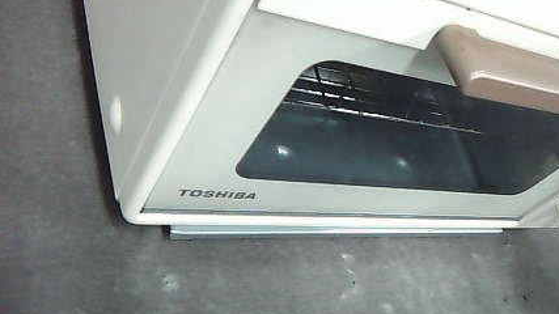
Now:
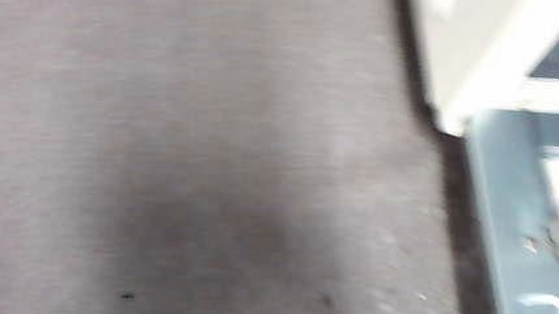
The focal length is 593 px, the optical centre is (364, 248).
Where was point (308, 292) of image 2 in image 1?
out of view
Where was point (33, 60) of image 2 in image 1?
out of view
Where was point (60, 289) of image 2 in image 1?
out of view
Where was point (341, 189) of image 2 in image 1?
[34, 277]
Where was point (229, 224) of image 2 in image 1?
out of view
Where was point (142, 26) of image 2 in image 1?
out of view
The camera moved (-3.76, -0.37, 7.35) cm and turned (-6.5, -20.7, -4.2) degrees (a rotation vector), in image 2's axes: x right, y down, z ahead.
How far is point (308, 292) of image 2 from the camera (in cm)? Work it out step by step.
Same point in image 1: out of view, so can't triangulate
Estimated depth ≈ 24.0 cm
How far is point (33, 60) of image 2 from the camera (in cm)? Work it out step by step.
Same point in image 1: out of view, so can't triangulate
Estimated depth ≈ 24.4 cm
